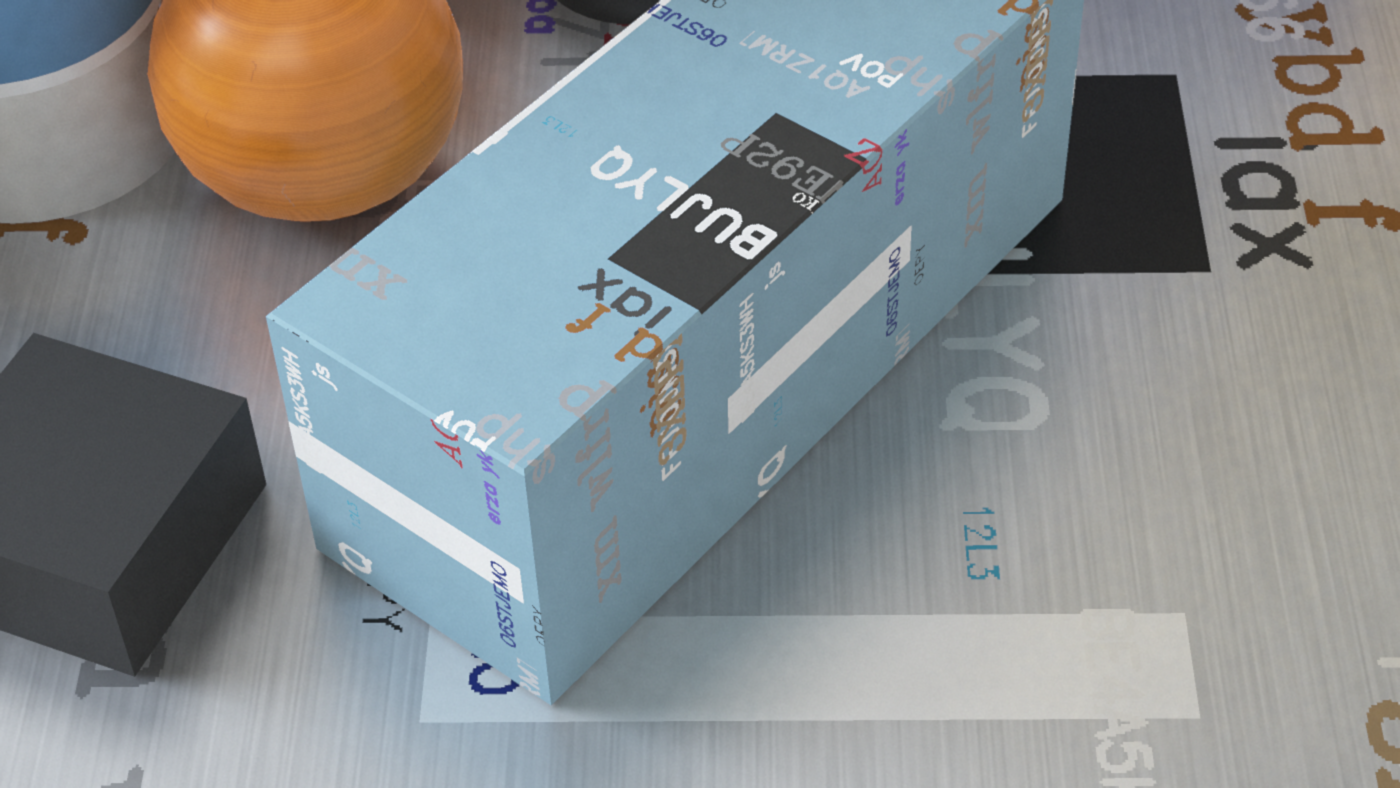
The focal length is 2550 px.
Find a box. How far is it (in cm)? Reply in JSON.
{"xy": [658, 301], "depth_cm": 49.6}
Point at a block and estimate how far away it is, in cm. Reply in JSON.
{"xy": [113, 497], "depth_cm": 52.5}
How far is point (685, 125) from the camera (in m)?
0.53
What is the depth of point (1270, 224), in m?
0.61
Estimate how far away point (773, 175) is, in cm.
51.9
